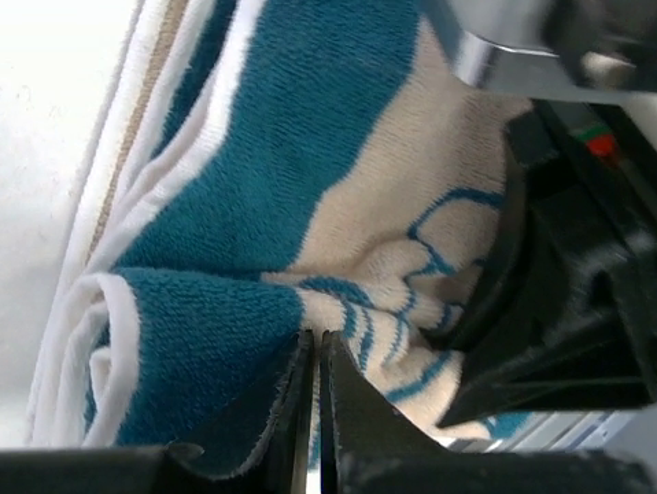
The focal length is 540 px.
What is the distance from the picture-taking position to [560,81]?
8.6cm

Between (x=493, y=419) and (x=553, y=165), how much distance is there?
11.6cm

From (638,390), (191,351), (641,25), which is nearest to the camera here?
(641,25)

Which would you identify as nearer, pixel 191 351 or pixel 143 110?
pixel 191 351

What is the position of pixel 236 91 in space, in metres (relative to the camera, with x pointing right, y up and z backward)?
(-0.022, 0.037, -0.127)

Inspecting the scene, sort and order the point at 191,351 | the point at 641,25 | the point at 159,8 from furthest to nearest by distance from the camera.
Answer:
the point at 159,8
the point at 191,351
the point at 641,25

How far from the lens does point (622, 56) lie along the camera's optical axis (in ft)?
0.248

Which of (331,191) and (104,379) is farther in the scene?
(331,191)

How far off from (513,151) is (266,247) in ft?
0.236

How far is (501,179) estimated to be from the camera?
19.2cm

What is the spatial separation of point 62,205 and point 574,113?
13.8cm

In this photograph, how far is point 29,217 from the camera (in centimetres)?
14.6

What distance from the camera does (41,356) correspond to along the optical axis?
154 mm

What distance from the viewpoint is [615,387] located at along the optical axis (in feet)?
0.564

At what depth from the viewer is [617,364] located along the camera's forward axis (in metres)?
0.164

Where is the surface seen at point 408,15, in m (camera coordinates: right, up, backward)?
(0.021, 0.062, -0.142)

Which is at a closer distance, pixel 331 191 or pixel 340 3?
pixel 340 3

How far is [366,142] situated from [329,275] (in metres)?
0.043

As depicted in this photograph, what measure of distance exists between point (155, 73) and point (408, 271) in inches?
3.89

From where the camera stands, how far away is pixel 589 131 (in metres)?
0.127

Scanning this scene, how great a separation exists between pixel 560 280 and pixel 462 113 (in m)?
0.066

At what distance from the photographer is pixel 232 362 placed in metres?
0.126

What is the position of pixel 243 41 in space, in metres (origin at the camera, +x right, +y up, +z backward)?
(-0.020, 0.047, -0.124)
